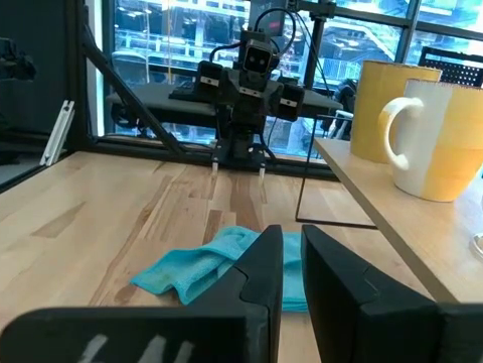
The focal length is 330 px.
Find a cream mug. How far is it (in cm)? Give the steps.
Pixel: (450, 115)
Edge pixels: (430, 200), (449, 83)
Size in the image = √((449 − 430)² + (200 − 83)²) = 119 px
Actual size ≈ 10.4 cm
Depth = focal length × actual size ÷ size in the image = 330 × 10.4 ÷ 119 = 28.8 cm
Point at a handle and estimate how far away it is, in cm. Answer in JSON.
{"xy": [403, 104], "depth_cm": 27.3}
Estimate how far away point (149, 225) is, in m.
0.475
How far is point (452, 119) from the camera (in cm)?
26.6
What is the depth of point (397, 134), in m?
0.300
